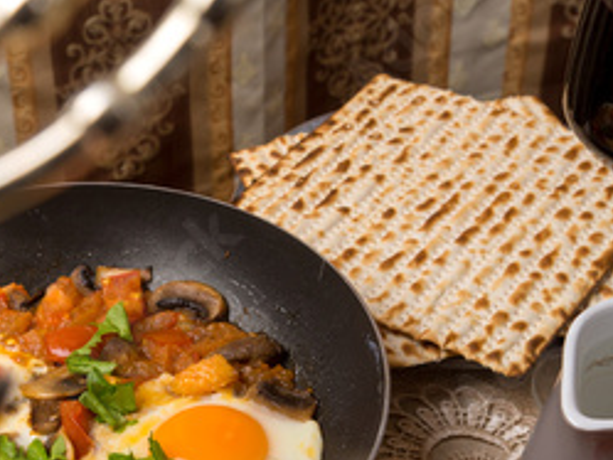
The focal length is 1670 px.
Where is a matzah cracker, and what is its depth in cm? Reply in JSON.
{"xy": [456, 215], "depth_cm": 73.4}
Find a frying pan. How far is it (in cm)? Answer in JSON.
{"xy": [171, 252], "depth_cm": 73.6}
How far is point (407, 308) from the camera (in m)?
0.69
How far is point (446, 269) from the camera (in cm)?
70.7
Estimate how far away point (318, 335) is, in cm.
68.5
